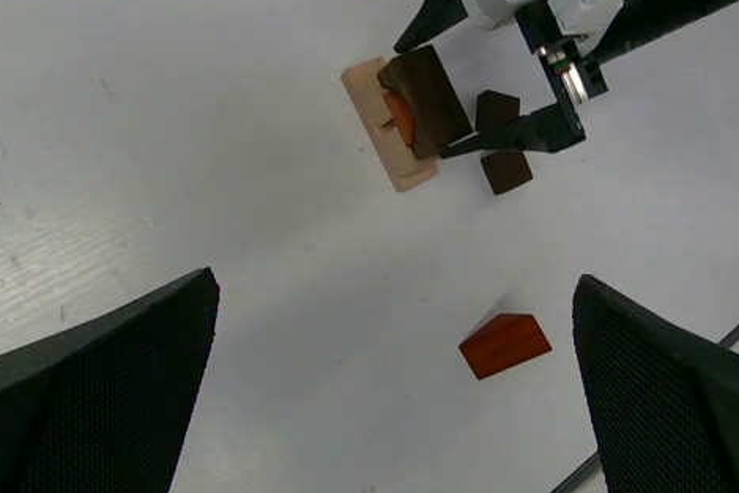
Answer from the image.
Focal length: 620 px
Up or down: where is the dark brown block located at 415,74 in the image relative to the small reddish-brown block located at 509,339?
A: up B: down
A
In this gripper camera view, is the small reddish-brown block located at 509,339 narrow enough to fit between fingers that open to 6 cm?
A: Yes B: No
A
